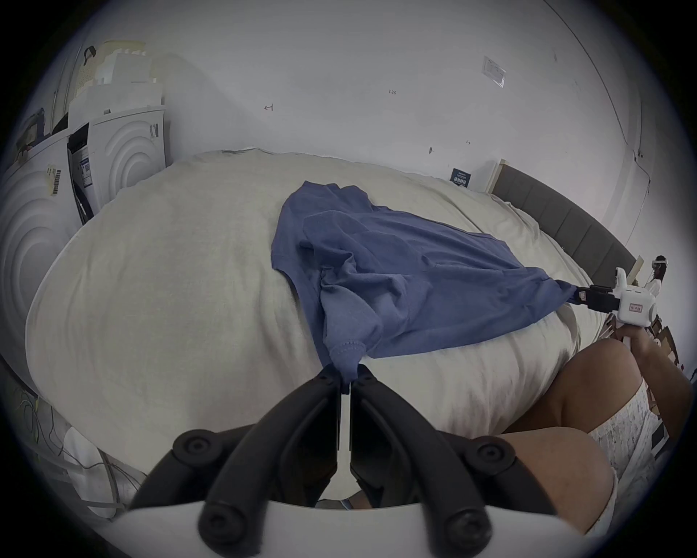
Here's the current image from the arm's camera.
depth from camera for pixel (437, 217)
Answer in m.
0.522 meters
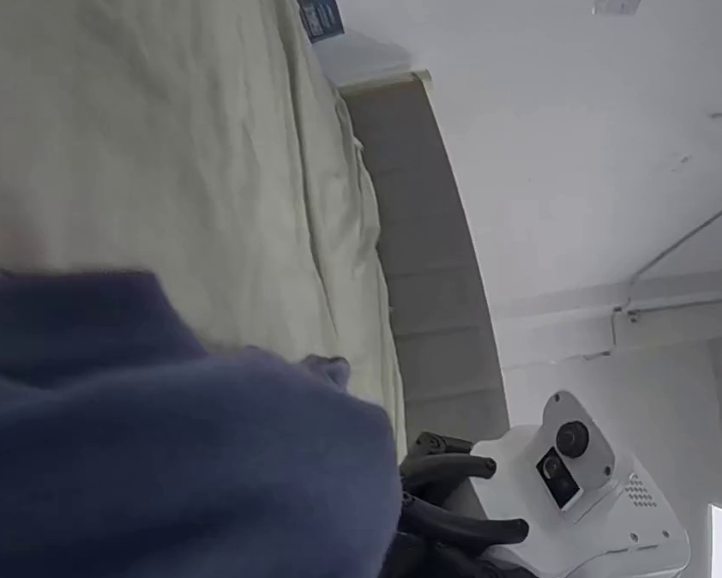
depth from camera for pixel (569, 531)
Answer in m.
0.176 meters
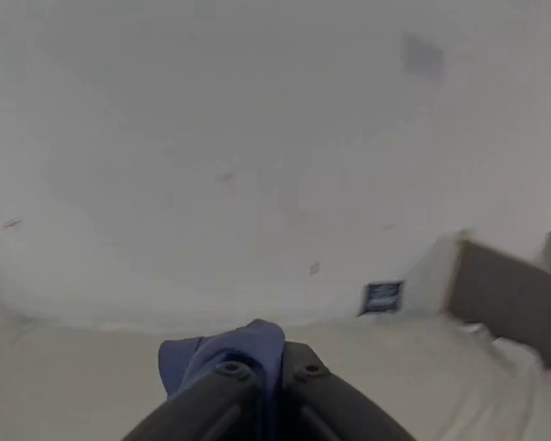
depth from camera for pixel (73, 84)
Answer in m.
0.909 meters
